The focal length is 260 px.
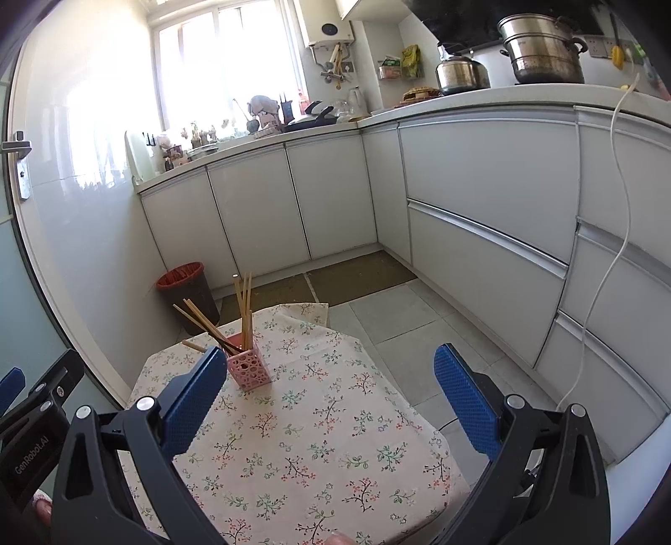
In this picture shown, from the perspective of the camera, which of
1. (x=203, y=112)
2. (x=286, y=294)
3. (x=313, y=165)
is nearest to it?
(x=313, y=165)

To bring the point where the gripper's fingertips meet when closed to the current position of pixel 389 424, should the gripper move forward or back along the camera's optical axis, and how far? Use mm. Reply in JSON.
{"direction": "forward", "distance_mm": 238}

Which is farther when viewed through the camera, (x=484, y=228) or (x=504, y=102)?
(x=484, y=228)

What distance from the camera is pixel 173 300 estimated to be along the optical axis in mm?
1027

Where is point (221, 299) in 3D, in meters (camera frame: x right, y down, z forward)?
(-0.633, 0.128, 1.400)

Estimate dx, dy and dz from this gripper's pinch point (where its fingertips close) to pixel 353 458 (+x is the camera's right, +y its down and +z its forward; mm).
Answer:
(34, 242, 198)

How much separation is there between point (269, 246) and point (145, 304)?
0.71m

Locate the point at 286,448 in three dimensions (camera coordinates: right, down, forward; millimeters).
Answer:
(-73, 285, 358)

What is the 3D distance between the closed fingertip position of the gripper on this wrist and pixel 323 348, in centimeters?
45.6

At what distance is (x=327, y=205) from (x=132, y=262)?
1.00m

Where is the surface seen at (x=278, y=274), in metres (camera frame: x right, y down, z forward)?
(-0.293, -0.014, 1.441)

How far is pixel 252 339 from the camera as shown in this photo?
19.20 inches

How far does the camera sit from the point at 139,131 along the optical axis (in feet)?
3.27

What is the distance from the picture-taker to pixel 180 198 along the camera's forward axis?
3.594 feet

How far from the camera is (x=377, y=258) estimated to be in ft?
4.85

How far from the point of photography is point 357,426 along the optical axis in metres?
0.38

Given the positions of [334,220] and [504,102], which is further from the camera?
[334,220]

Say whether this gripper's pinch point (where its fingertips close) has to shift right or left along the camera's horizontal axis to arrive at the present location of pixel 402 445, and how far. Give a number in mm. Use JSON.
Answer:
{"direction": "right", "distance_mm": 110}

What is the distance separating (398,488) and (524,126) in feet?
2.31

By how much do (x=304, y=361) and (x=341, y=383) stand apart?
108mm

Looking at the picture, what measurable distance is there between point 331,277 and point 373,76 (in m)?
1.32

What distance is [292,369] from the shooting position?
0.52 metres

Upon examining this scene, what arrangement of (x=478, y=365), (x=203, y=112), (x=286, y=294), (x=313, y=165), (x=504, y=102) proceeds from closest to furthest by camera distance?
1. (x=504, y=102)
2. (x=478, y=365)
3. (x=313, y=165)
4. (x=286, y=294)
5. (x=203, y=112)

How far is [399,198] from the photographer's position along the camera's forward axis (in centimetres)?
107.2

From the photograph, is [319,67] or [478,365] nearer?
[478,365]

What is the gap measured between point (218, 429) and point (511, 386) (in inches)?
30.83

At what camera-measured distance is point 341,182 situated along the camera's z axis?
128.5cm
